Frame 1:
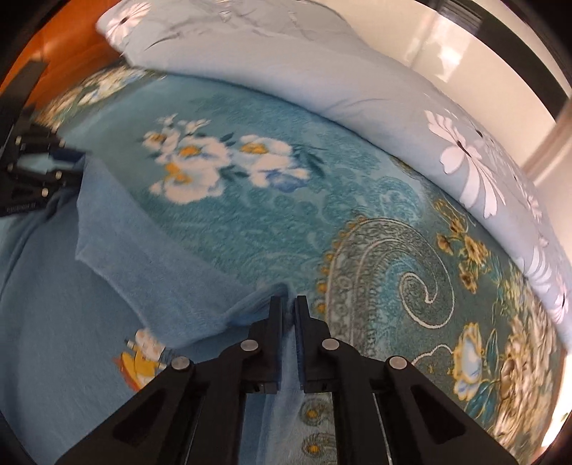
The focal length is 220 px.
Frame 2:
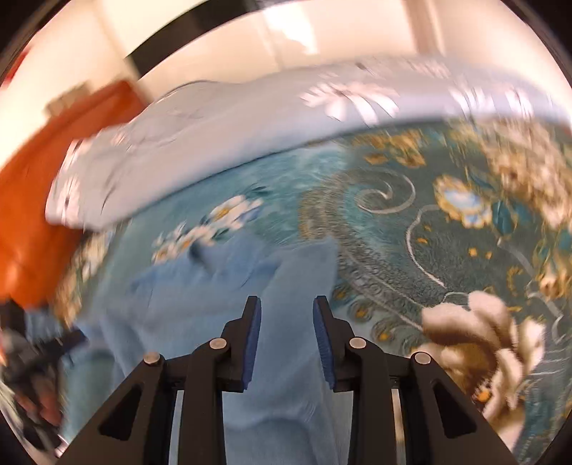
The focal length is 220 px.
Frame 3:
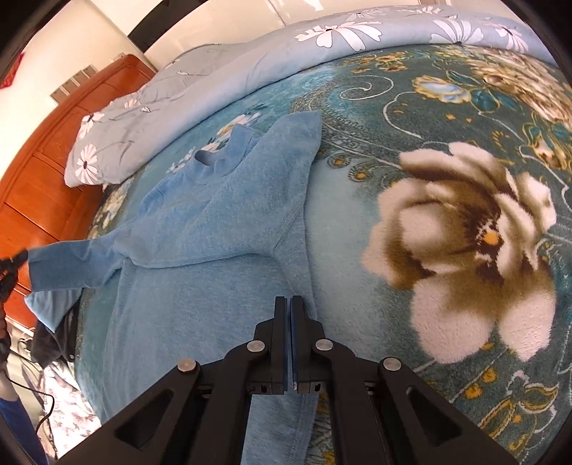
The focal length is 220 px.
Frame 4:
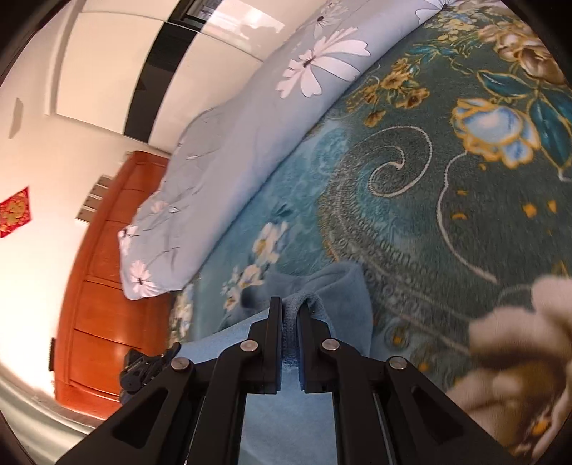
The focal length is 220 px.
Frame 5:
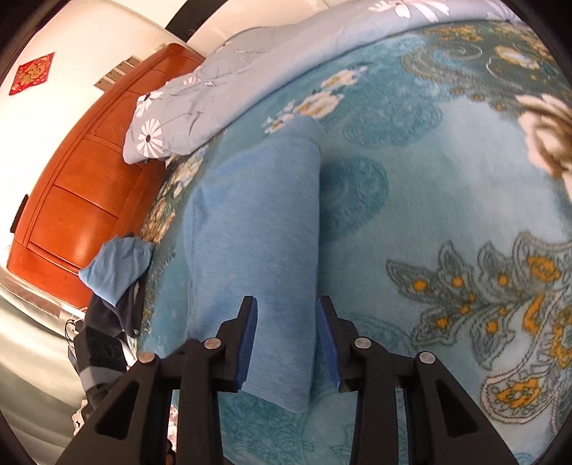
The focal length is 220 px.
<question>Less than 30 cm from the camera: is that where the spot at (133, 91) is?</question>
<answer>no</answer>
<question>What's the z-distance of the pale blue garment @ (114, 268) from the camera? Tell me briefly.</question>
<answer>I'd estimate 43.4 cm.</answer>
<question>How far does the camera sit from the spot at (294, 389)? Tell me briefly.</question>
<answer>Roughly 12.3 cm.</answer>
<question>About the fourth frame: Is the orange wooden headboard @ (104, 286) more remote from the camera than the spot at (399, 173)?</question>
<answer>yes</answer>
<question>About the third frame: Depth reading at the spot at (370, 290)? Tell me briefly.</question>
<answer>Around 11.3 cm.</answer>
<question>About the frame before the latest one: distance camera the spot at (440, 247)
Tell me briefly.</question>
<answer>I'd say 11.9 cm.</answer>
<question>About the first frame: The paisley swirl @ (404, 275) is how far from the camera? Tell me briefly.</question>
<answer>The paisley swirl @ (404, 275) sits about 17.7 cm away.</answer>
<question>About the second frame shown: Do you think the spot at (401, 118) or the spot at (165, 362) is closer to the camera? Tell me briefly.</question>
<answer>I'd say the spot at (165, 362).</answer>
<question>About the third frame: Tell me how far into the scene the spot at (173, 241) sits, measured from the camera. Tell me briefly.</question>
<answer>Somewhere near 22.4 cm.</answer>
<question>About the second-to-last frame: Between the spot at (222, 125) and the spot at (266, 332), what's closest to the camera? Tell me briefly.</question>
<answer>That's the spot at (266, 332).</answer>
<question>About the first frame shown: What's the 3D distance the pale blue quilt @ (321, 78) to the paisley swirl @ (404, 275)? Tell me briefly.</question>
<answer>About 30.1 cm.</answer>
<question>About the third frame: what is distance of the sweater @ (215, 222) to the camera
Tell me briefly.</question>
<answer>Somewhere near 18.4 cm.</answer>
